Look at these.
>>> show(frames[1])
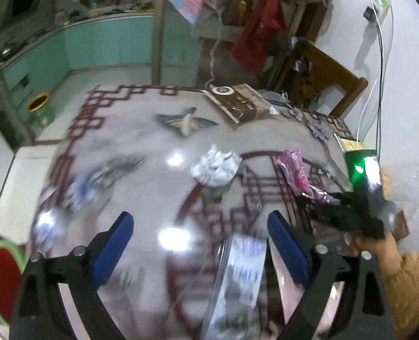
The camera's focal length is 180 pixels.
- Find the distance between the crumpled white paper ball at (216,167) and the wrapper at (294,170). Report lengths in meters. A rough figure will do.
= 0.15
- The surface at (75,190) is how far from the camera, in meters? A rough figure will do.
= 0.23
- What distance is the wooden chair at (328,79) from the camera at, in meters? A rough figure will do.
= 0.57
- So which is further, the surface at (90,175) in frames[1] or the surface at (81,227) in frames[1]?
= surface at (90,175) in frames[1]
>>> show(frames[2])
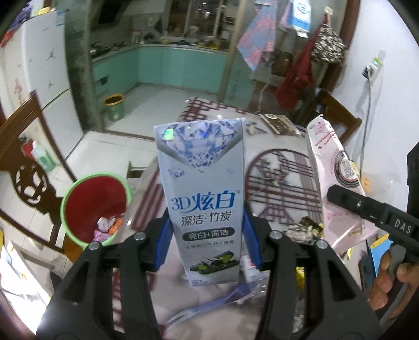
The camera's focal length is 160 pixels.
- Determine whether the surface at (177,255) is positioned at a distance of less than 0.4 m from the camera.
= Yes.
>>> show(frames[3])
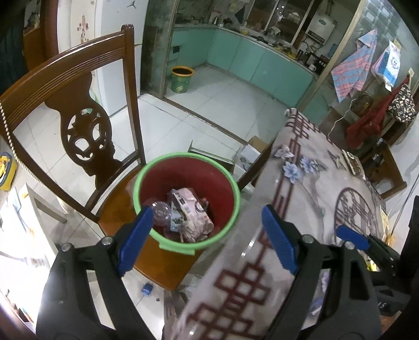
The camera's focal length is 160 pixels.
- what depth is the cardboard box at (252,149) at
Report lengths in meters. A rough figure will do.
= 1.18
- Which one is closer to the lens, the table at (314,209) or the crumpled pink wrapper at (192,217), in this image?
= table
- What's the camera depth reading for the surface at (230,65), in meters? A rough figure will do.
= 2.25
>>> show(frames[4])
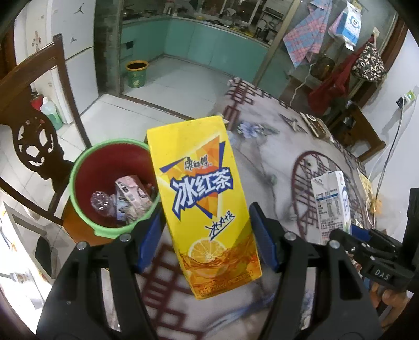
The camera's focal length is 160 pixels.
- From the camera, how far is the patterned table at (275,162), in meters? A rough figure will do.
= 0.38
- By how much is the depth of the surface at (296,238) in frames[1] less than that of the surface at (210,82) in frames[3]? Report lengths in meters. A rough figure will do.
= 1.96
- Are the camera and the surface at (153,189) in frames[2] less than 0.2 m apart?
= No.
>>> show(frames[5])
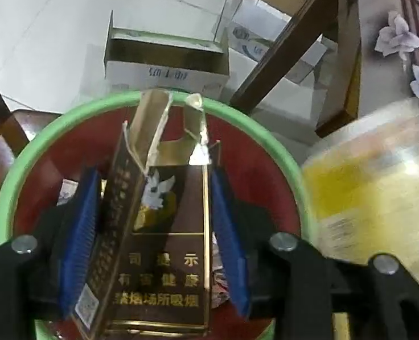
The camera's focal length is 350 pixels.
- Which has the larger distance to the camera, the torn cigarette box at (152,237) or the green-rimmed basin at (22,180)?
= green-rimmed basin
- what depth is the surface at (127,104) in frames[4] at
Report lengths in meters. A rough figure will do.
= 1.37
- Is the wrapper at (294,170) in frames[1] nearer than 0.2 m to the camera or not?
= No.
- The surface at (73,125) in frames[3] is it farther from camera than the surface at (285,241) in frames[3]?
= Yes.
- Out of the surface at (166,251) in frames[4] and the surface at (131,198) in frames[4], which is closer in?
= surface at (166,251) in frames[4]
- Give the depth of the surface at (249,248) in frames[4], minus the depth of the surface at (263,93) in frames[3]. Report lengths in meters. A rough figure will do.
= -2.15
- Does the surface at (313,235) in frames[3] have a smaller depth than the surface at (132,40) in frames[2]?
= Yes.
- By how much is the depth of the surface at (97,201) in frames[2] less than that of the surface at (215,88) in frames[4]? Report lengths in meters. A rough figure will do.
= 1.45
